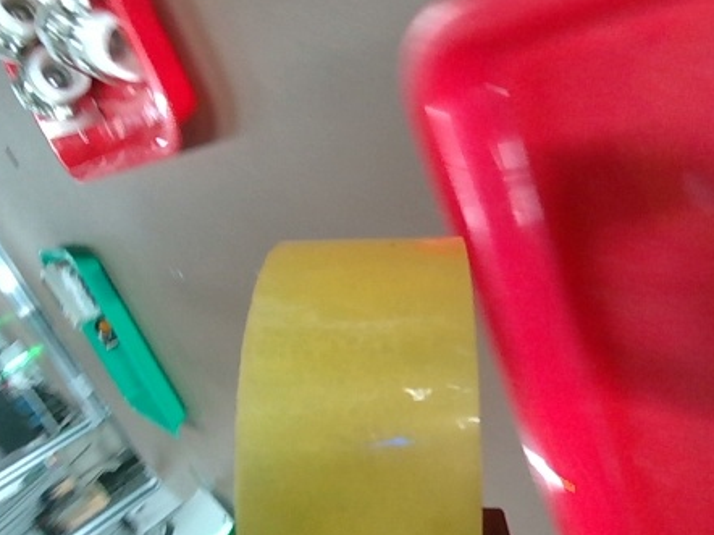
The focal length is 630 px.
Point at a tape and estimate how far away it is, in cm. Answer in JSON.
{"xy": [359, 516], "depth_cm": 12.2}
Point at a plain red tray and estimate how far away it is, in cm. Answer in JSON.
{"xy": [676, 117], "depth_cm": 20.4}
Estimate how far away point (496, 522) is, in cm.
14.5
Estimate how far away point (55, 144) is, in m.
0.633
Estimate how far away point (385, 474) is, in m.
0.122
